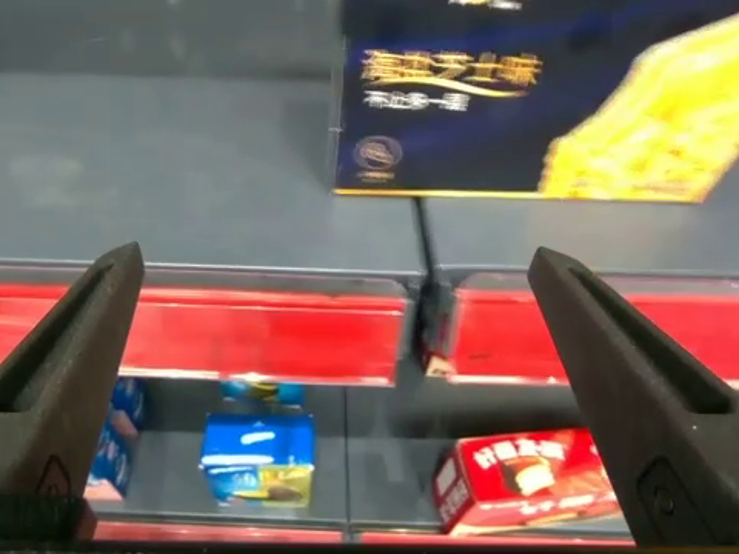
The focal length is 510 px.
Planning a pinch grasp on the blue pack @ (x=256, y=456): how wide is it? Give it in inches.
Looks like 3.8 inches.

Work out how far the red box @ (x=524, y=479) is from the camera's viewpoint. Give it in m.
Close to 0.443 meters.

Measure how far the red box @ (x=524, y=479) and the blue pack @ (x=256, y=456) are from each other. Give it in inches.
approx 9.3 inches

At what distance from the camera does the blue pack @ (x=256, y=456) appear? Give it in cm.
43.3 centimeters or so.

